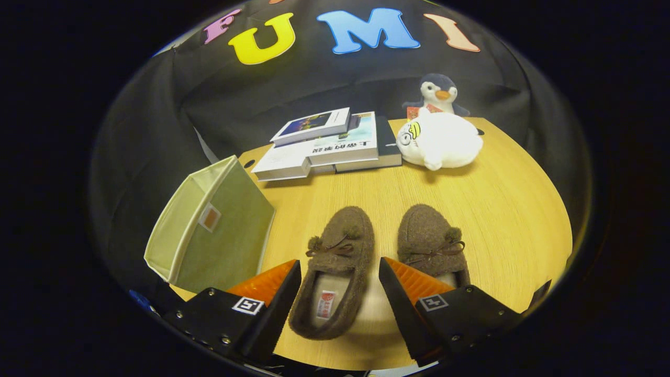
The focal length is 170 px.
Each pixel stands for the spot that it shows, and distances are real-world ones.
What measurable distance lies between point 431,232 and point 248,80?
883mm

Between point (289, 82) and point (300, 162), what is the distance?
1.644ft

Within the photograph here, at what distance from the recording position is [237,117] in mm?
651

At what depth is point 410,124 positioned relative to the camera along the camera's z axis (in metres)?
0.337

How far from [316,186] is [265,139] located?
1.832 ft

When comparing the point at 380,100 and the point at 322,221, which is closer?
the point at 322,221

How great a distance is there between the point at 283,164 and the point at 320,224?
0.188 m

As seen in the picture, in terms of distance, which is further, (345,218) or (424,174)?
(424,174)

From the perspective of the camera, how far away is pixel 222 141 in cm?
75.0

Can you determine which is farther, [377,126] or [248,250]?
[377,126]

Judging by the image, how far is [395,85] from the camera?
53.2 centimetres

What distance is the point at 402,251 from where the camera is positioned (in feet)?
0.620

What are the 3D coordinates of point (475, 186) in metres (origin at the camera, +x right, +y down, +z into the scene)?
(0.278, -0.021, 0.272)

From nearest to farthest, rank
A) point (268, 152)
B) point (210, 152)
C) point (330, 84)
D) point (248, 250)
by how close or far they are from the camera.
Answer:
point (248, 250) < point (268, 152) < point (330, 84) < point (210, 152)

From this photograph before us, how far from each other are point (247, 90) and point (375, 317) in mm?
948

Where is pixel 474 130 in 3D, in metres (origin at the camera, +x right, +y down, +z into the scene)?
(0.293, -0.161, 0.262)

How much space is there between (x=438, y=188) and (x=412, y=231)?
0.159 m

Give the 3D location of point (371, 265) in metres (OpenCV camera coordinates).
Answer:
(0.048, 0.124, 0.241)

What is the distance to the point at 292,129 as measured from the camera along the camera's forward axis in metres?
0.484

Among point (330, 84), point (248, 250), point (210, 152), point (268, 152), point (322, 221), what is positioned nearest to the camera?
point (248, 250)

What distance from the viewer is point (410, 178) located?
34.1 cm

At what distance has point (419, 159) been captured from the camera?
0.330 metres

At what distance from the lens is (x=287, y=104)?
2.059 ft
